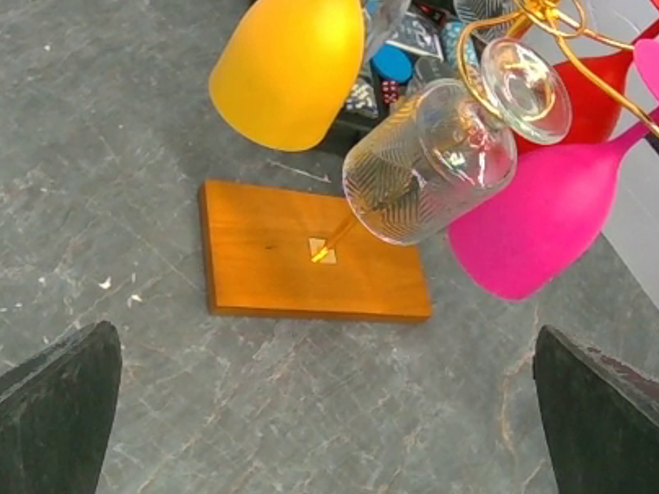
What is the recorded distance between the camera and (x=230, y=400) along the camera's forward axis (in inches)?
21.48

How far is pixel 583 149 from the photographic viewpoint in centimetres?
43.3

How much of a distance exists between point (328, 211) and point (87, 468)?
1.772 ft

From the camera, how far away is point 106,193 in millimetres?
581

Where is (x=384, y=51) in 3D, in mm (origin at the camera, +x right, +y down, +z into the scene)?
(58, -209, 753)

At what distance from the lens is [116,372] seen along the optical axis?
0.481 feet

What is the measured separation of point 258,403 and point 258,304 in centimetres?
8.0

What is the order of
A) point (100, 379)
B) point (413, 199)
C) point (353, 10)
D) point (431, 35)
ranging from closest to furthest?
point (100, 379)
point (413, 199)
point (353, 10)
point (431, 35)

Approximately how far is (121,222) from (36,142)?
0.09m

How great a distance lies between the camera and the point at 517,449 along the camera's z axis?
2.147 feet

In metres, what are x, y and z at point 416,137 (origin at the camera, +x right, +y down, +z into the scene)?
(0.043, -0.054, 0.350)

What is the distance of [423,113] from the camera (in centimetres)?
35.2

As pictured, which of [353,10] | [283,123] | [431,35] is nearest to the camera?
[353,10]

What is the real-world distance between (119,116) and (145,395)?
10.02 inches

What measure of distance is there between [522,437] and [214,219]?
1.157 ft

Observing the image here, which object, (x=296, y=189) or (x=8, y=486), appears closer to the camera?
(x=8, y=486)

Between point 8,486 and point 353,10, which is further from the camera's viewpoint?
point 353,10

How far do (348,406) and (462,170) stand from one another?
30.0 cm

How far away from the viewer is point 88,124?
606mm

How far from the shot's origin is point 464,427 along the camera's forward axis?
0.64 m

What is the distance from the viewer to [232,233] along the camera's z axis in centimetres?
59.7

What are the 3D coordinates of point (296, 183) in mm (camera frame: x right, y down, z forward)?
(-32, -61, 683)

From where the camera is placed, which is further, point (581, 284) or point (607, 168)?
point (581, 284)
